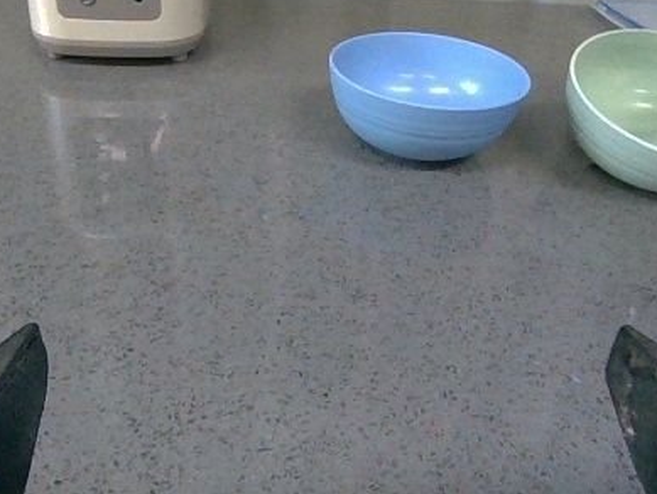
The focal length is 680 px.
Q: Next, the distance between the spot at pixel (558, 2) and the spot at pixel (521, 202).
a: 1059 millimetres b: 501 millimetres
A: b: 501 millimetres
Q: how far away is the spot at pixel (524, 44) from the camera in this shot
a: 690 millimetres b: 1510 millimetres
A: a: 690 millimetres
Q: Which one is closer up, the spot at pixel (617, 153) or the spot at pixel (134, 252)?
a: the spot at pixel (617, 153) b: the spot at pixel (134, 252)
A: b: the spot at pixel (134, 252)
Q: Judge whether the spot at pixel (558, 2) lies more than 600 millimetres away from the camera.
a: Yes b: No
A: a: Yes
Q: Guess how far the spot at pixel (358, 61) is from the lens.
a: 488 millimetres b: 855 millimetres
A: a: 488 millimetres
Q: How much distance separates the camera from the spot at pixel (497, 411)?
a: 148 millimetres b: 75 millimetres c: 38 millimetres d: 290 millimetres
A: d: 290 millimetres
Q: I need to know if the spot at pixel (521, 202) is closer than 200 millimetres to the camera.
a: No b: Yes
A: a: No
Q: So how far is the spot at pixel (134, 252) from the spot at pixel (497, 411)?
a: 193 millimetres b: 328 millimetres c: 556 millimetres d: 114 millimetres
A: a: 193 millimetres
